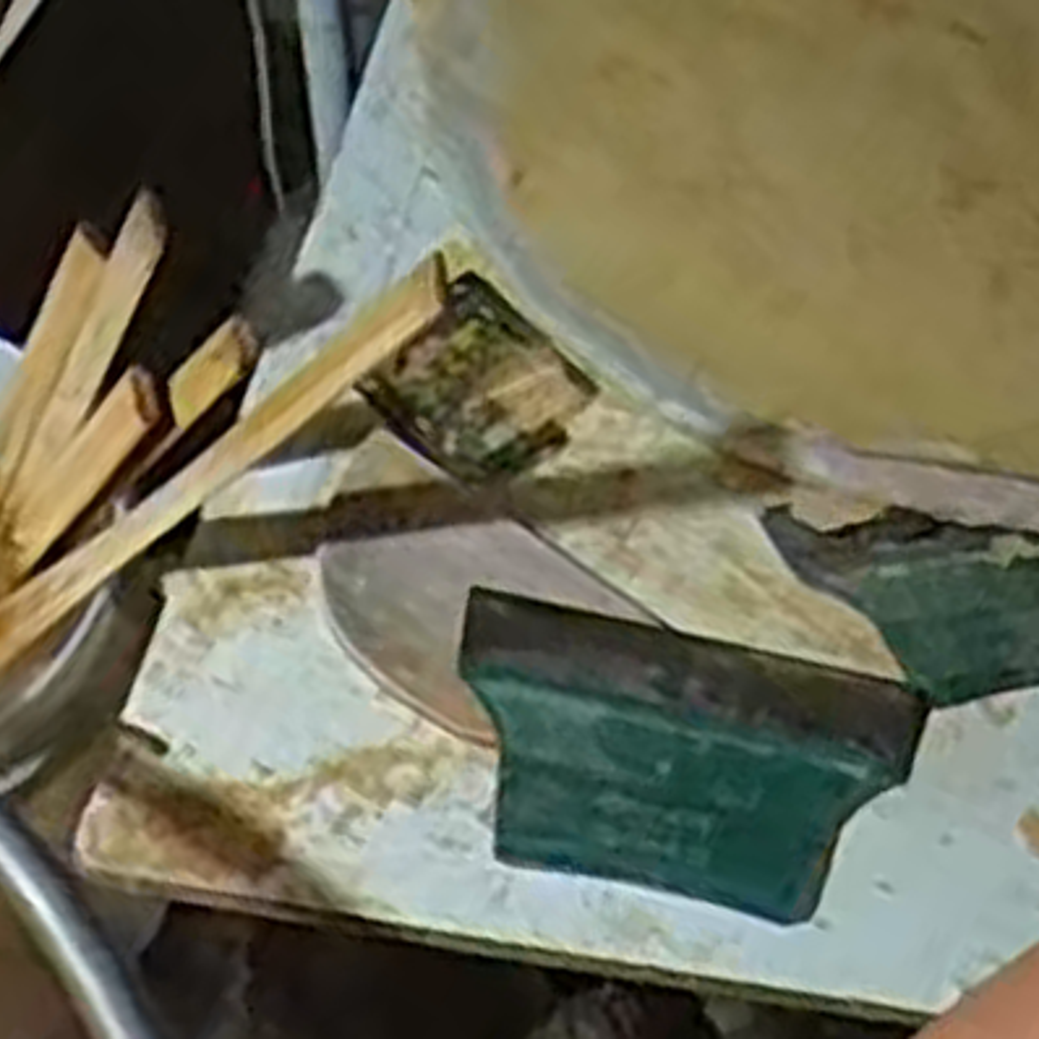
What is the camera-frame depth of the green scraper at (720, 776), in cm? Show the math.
Opposite edges: (457, 670), (912, 770)
Physical size across the view ≈ 19.8 cm
Apparent size = √((912 - 457)² + (770 - 670)²) = 466 px
Focal length ≈ 1860 px
Depth = focal length × physical size / apparent size = 1860 × 19.8 / 466 = 79.0 cm
